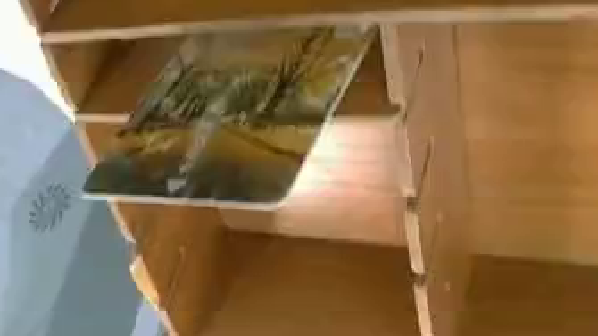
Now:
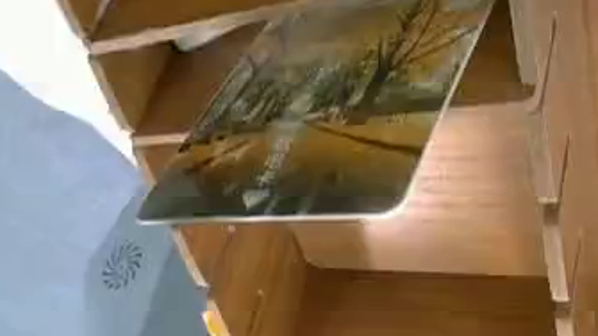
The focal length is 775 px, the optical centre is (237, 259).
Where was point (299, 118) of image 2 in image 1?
[215, 120]
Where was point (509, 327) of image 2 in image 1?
[385, 289]
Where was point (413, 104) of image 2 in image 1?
[302, 118]
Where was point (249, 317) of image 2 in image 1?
[170, 271]
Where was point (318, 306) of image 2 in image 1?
[229, 265]
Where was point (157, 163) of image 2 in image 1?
[98, 141]
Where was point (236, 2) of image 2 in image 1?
[167, 15]
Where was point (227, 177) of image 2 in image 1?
[155, 165]
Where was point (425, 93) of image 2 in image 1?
[313, 110]
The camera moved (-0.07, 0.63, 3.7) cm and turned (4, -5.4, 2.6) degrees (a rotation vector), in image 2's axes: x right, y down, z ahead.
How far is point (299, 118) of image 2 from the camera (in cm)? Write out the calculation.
Match in image 1: (215, 120)
Lens distortion: small
Corrected for the turn = (215, 120) rotated by (-4, 5.4, -2.6) degrees = (283, 175)
Shift in y = 175 - 118 = 57 px
Pixels from centre = 175 - 259 = -84 px
Depth = (focal length × move down - pixels from centre × move ahead) / shift = (775 × 0.63 - (-84) × 3.7) / 57 = (488.25 - (-310.8)) / 57 = 799.05 / 57 = 14.0 cm
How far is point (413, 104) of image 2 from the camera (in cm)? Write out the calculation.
Match in image 1: (302, 118)
Lens distortion: small
Corrected for the turn = (302, 118) rotated by (-4, 5.4, -2.6) degrees = (370, 167)
Shift in y = 167 - 104 = 63 px
Pixels from centre = 167 - 259 = -92 px
Depth = (focal length × move down - pixels from centre × move ahead) / shift = (775 × 0.63 - (-92) × 3.7) / 63 = (488.25 - (-340.4)) / 63 = 828.65 / 63 = 13.2 cm
